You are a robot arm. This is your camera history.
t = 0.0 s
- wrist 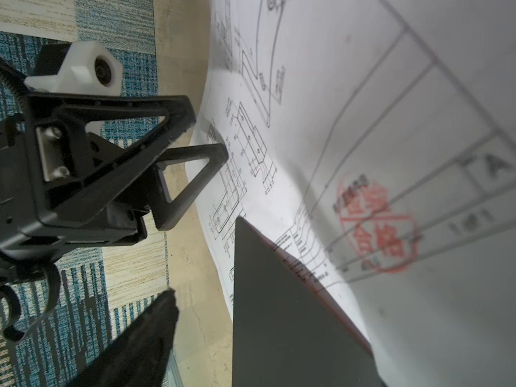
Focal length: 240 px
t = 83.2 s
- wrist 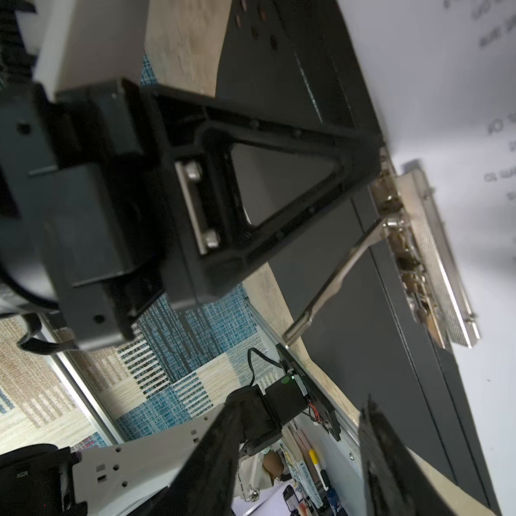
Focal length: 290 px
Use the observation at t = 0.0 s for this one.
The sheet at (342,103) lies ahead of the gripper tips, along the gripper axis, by 4 centimetres.
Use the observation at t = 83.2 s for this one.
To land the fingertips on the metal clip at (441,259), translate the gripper 6 centimetres right, 3 centimetres up and 4 centimetres forward.
